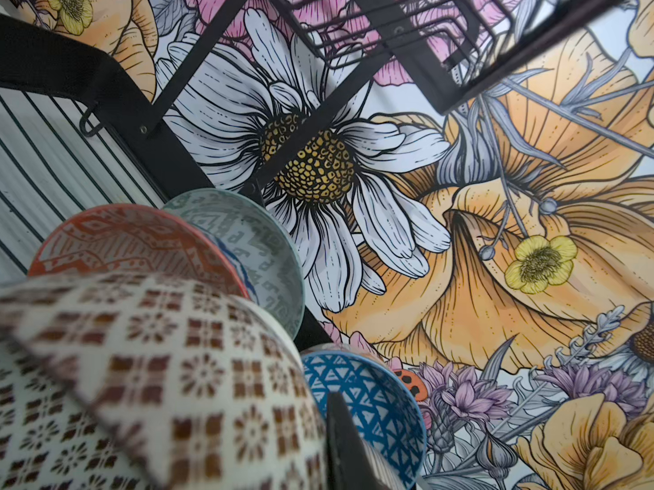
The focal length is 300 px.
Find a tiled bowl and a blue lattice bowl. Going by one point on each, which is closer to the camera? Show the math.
Tiled bowl: pixel (222, 212), depth ≈ 19.6 cm
Blue lattice bowl: pixel (380, 401), depth ≈ 23.9 cm
Depths: 19.6 < 23.9
Answer: tiled bowl
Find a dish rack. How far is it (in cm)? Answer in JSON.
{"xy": [67, 76], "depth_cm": 23.5}
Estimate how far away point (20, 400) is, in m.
0.095
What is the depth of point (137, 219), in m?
0.135
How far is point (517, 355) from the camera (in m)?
0.333
